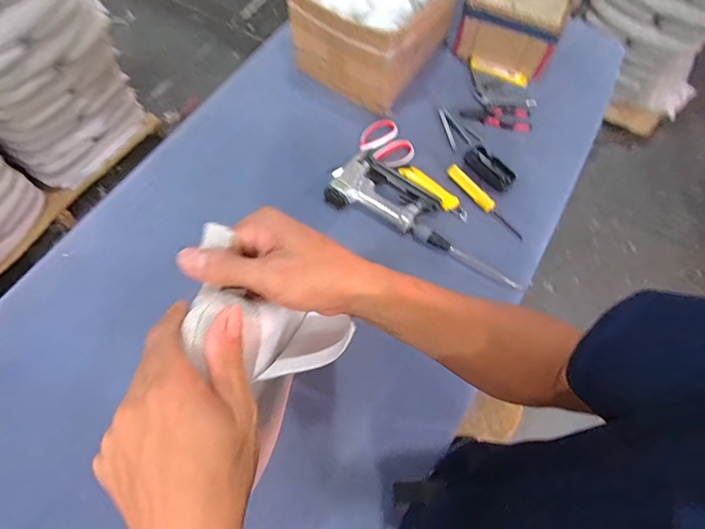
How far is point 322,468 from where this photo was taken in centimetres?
61.9

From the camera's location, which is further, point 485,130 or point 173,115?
point 173,115

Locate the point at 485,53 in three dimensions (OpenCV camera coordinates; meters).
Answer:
(0.335, -0.529, 1.005)

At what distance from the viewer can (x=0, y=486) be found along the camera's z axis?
613mm

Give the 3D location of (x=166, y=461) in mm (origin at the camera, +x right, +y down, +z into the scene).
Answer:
(-91, 96, 199)

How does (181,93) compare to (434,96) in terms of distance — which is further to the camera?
(181,93)

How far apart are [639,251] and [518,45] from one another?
3.866ft

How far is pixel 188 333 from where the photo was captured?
0.238m

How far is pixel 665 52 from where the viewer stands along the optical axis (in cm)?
143.4

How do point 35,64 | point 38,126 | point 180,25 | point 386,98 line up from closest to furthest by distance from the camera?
point 386,98
point 35,64
point 38,126
point 180,25

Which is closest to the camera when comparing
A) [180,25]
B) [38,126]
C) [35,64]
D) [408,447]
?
[408,447]

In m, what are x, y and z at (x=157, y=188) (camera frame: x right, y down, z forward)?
(-0.399, -0.156, 0.836)

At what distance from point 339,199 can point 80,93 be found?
3.745ft

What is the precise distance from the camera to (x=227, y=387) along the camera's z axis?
0.745 ft

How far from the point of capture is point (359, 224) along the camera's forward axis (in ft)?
2.641

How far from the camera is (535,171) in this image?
817 millimetres

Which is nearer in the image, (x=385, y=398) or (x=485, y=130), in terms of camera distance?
(x=385, y=398)

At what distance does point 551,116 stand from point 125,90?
143.6cm

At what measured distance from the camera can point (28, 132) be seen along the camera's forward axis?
1305 millimetres

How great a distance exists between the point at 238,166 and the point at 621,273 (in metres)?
1.461

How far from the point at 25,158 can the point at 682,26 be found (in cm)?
222.5

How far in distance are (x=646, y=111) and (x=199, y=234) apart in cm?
192.8

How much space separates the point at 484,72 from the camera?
3.003 ft
